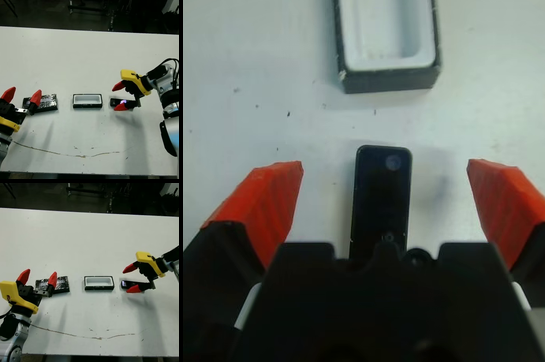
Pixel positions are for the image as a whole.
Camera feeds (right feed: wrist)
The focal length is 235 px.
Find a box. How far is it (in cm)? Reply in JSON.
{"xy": [385, 31], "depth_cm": 12.7}
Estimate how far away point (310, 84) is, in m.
0.129
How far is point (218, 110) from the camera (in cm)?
12.9
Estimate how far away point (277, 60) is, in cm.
12.9
